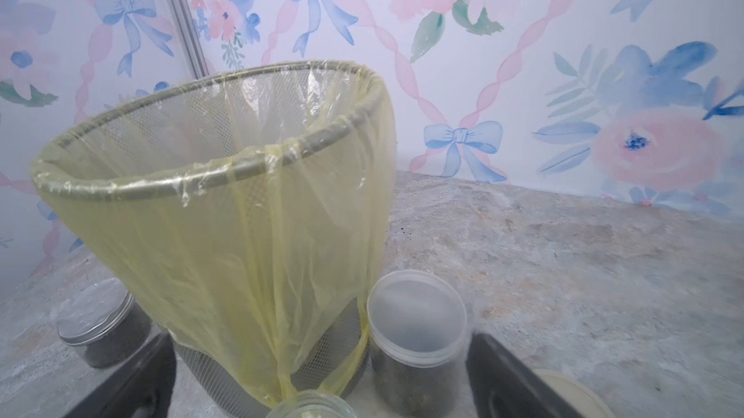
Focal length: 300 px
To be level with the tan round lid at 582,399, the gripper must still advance 10cm.
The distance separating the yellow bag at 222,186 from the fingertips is 9cm.
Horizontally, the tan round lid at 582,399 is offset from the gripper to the right.
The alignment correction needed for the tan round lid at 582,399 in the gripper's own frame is 23cm to the right and 20cm down.
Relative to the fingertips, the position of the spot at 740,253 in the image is higher.
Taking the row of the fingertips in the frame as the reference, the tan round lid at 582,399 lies below it.
